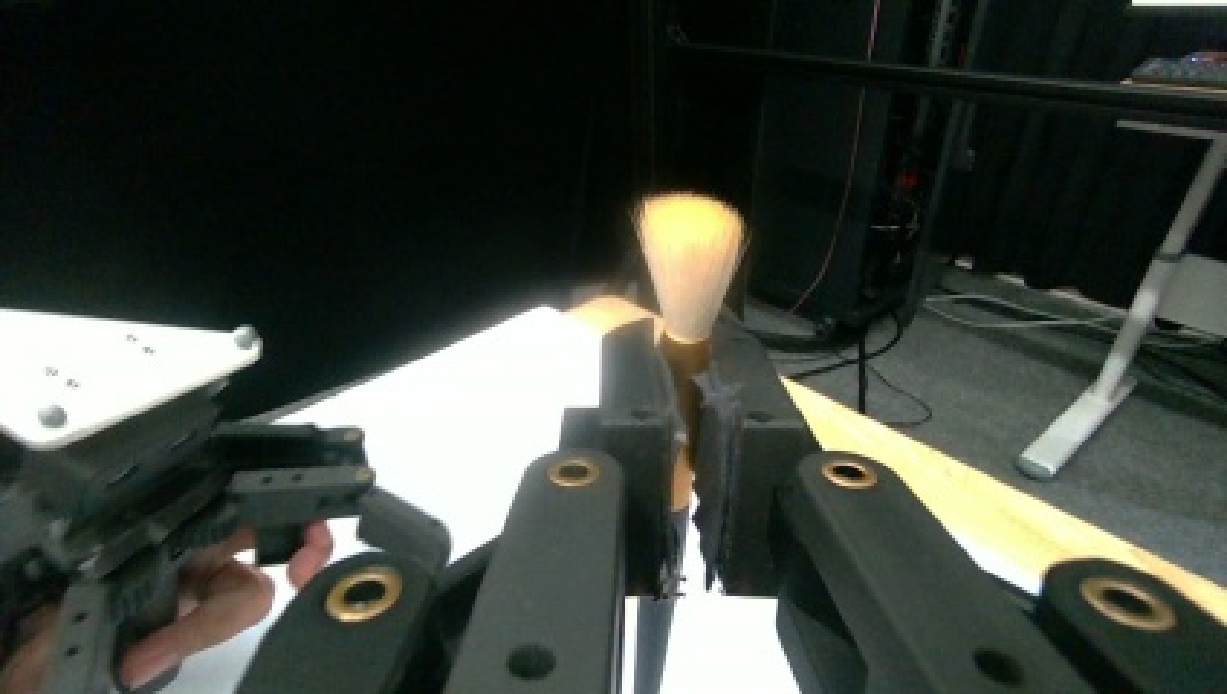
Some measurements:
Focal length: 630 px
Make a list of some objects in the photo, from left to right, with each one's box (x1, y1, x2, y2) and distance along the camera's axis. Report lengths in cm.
- black server rack: [750, 0, 975, 327]; 146.8 cm
- white metal desk: [1016, 121, 1227, 480]; 129.6 cm

